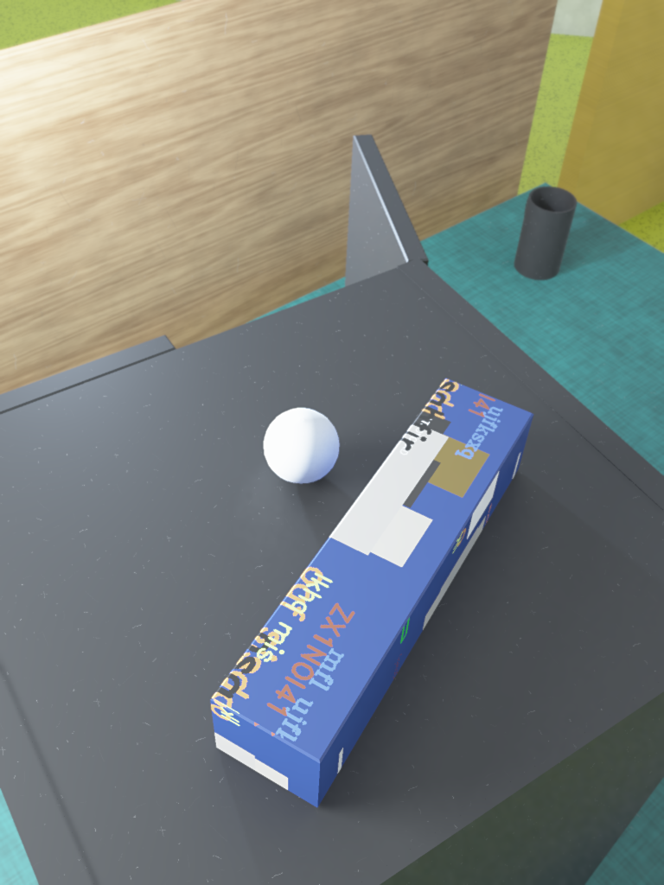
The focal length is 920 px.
What distance separates the point at <98, 226> from the camera (meters)? Answer in JSON. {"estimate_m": 1.09}
Tell me how far into the scene the box at <368, 594> sits, measured from the camera. I need it in meters. Answer in JSON. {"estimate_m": 0.36}
What's the difference between how far the point at <512, 210> is and how far the ball at <301, 445> is from the camera (meters)? Answer in JSON. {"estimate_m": 1.05}
